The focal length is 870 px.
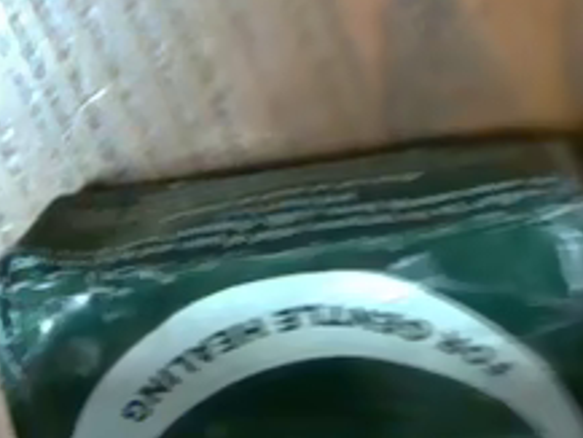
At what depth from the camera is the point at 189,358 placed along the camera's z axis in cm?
9.0

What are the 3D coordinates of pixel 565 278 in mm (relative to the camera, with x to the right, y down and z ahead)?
(27, 6, 83)

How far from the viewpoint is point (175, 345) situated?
90mm

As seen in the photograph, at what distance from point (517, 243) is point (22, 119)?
0.06 m

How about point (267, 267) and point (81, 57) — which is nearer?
point (267, 267)

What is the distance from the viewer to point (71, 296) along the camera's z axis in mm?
89

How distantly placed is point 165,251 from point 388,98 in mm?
34

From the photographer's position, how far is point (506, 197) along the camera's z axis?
0.279ft

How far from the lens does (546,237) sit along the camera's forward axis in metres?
0.08

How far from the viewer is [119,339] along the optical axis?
90 mm

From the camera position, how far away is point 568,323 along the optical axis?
0.09m

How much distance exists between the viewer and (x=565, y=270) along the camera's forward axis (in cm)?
8.3

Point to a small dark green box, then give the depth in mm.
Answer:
(329, 404), 91 mm

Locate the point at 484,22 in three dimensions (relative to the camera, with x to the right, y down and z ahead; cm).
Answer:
(2.3, -2.3, 10.1)

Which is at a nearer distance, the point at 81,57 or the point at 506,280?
the point at 506,280

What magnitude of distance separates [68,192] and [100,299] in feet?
0.09

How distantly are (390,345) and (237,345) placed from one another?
0.01m
